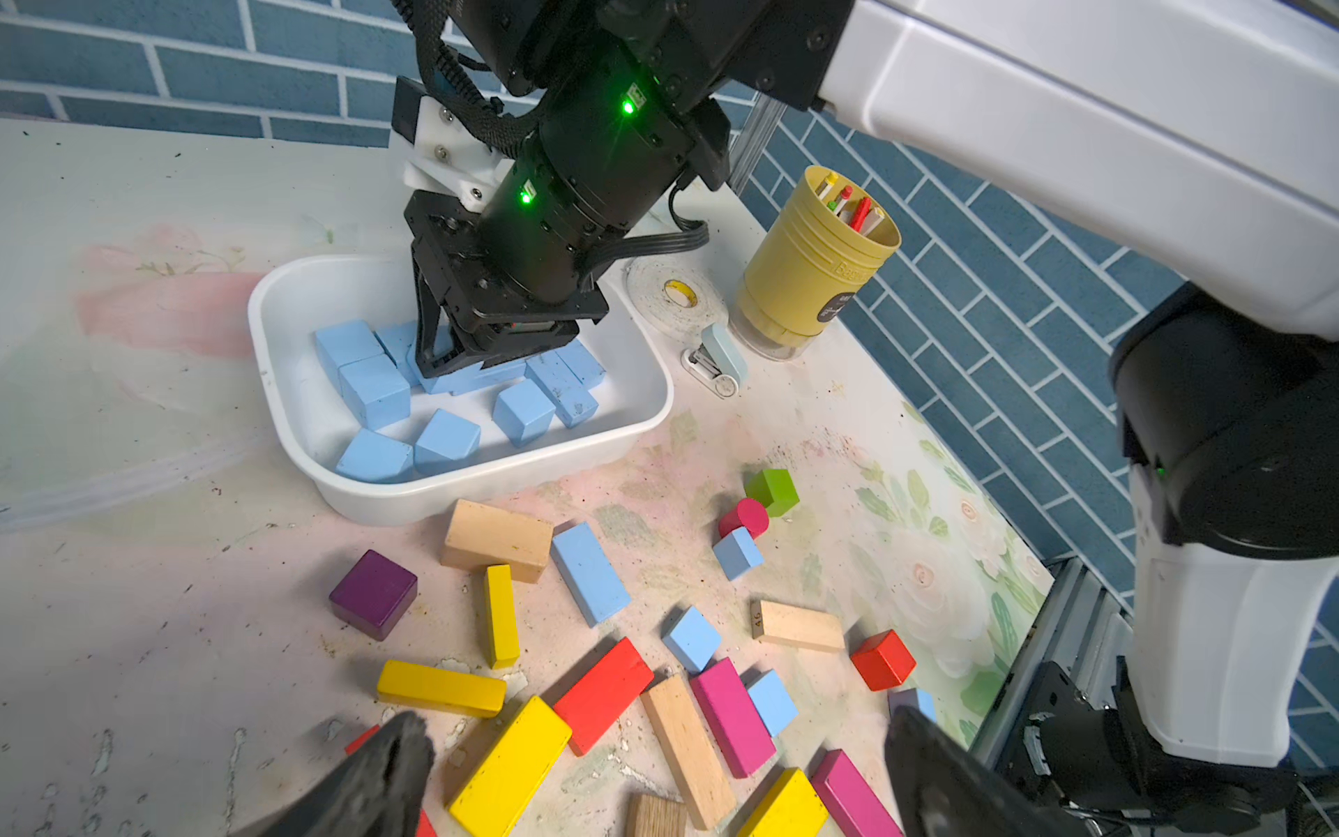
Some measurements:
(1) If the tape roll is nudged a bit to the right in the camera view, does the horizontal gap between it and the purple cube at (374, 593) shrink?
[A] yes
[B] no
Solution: B
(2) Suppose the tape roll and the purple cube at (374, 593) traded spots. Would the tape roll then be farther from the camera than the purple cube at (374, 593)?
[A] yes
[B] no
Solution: B
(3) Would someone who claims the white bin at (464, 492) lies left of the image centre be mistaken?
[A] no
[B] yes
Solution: A
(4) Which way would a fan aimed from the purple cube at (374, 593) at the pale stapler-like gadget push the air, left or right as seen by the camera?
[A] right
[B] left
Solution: A
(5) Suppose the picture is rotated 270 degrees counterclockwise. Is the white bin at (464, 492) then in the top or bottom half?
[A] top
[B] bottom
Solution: A
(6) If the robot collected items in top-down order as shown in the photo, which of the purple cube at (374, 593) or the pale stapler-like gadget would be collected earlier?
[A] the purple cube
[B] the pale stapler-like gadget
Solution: B
